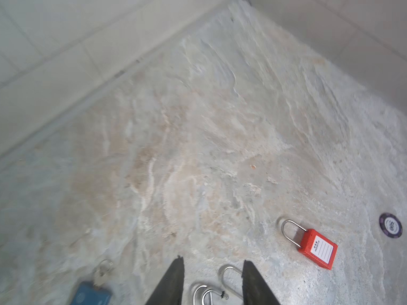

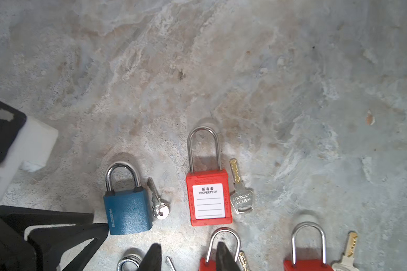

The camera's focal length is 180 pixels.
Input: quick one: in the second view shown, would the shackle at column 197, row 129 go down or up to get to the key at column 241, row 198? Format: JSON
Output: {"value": "down"}
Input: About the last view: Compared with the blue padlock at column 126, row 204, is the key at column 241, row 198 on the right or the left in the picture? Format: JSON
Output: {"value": "right"}
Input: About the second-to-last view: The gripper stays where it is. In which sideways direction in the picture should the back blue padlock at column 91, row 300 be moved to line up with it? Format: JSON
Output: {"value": "right"}
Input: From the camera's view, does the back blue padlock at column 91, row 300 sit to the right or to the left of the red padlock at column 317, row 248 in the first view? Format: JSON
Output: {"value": "left"}
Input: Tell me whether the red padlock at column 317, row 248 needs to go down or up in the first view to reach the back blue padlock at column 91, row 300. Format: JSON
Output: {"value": "down"}
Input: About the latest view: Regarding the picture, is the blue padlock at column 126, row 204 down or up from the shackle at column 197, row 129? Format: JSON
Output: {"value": "down"}
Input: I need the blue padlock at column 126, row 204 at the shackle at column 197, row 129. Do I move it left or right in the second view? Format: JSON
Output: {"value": "right"}
